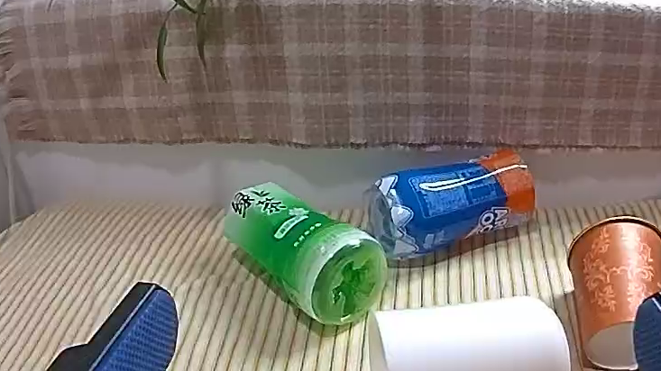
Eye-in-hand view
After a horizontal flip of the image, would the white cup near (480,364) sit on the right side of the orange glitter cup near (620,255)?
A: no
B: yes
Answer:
B
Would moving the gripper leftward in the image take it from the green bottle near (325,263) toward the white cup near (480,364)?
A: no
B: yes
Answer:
A
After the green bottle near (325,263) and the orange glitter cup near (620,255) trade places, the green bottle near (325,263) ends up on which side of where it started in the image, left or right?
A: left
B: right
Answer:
B
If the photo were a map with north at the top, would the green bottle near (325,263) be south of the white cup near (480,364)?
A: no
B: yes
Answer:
A
